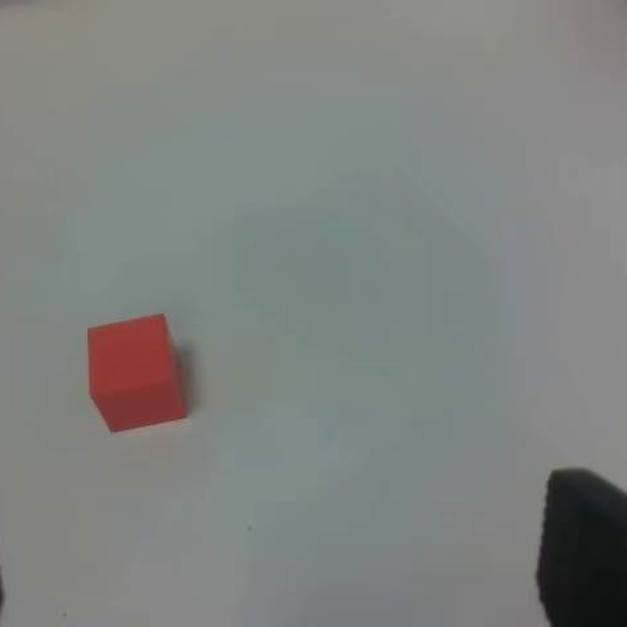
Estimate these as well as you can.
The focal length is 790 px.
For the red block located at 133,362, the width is 1.6 inches.
